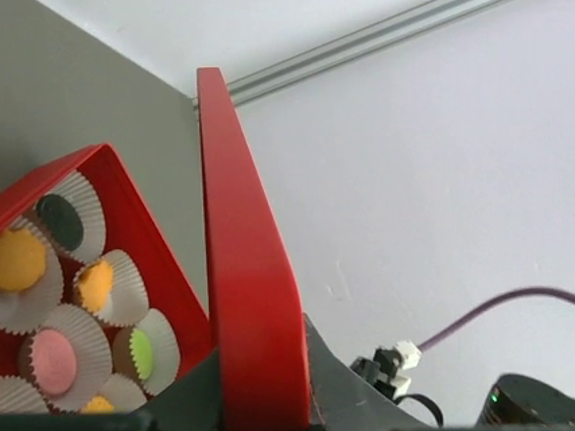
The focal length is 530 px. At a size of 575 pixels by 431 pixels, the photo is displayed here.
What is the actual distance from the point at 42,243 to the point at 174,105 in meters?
0.41

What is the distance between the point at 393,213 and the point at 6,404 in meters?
0.58

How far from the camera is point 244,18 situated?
0.65 metres

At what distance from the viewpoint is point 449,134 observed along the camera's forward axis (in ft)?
2.47

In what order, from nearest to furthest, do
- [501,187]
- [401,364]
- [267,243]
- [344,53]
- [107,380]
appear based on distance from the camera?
[267,243] < [107,380] < [401,364] < [501,187] < [344,53]

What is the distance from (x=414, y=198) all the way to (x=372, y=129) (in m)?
0.12

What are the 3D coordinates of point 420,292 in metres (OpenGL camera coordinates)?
(0.189, -0.111, -0.747)

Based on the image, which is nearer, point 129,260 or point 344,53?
point 129,260

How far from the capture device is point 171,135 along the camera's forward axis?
26.89 inches

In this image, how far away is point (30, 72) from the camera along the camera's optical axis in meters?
0.44

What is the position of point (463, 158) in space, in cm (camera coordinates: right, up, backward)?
(24.5, 7.8, -74.5)

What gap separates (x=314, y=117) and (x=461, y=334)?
1.242 feet

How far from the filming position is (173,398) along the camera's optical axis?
0.275 ft

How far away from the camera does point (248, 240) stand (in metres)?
0.09

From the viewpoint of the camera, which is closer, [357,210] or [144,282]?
[144,282]

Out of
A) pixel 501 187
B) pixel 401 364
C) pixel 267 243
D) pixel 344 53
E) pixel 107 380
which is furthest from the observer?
pixel 344 53

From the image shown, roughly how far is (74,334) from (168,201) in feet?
0.87

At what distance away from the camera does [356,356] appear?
10.6 centimetres

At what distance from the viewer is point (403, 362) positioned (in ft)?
1.43

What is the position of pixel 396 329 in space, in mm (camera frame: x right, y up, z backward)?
(157, -164, -752)

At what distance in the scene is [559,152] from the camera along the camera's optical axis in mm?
715

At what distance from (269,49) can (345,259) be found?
12.45 inches

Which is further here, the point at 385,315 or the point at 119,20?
the point at 385,315
